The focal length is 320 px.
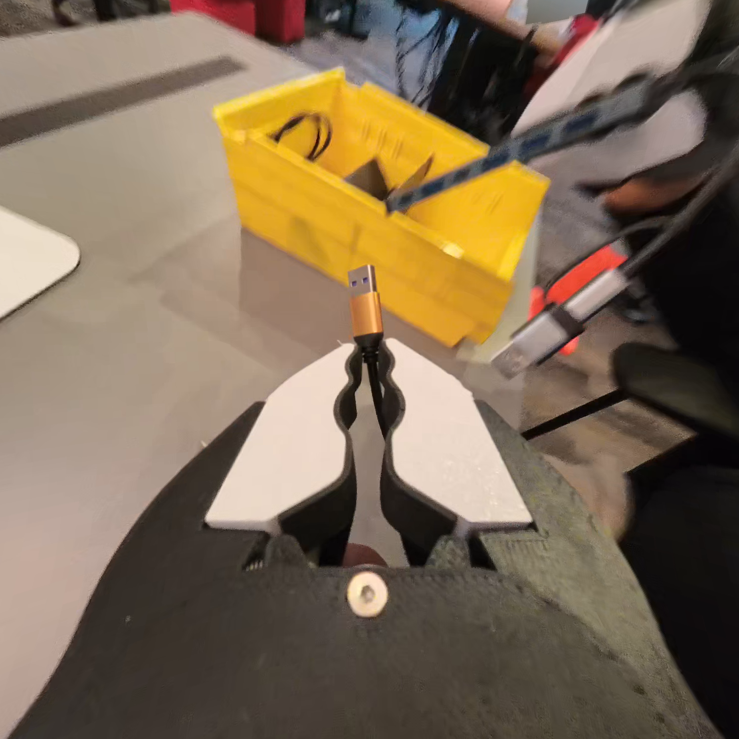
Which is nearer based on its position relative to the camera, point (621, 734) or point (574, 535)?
point (621, 734)

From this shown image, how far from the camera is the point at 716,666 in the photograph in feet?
0.583

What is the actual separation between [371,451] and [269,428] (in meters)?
0.182

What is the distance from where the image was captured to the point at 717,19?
151 mm

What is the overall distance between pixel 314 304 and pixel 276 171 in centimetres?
11.6

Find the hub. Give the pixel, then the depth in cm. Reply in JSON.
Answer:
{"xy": [526, 151], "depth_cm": 16.0}

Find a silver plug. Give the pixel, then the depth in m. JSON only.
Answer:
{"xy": [567, 324], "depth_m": 0.120}

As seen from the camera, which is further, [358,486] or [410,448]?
[358,486]

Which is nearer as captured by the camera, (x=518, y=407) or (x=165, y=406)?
(x=165, y=406)

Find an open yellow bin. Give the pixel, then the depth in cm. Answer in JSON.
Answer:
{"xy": [442, 270], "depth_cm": 26.9}

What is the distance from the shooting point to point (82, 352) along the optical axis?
0.237 m

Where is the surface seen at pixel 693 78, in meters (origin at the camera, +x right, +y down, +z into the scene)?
(0.154, -0.138, 0.153)

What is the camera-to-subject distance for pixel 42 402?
21.3cm

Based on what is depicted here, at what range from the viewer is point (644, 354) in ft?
1.027

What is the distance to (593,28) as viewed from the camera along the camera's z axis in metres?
1.450

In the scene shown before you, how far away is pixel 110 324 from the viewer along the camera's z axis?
0.832 feet

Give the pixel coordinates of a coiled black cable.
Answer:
(306, 135)

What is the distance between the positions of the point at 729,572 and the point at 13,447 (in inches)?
17.77

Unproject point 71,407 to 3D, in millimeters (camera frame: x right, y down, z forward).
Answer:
(-200, 25, 216)

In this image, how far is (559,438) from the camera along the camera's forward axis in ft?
4.089

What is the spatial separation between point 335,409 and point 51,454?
220 millimetres
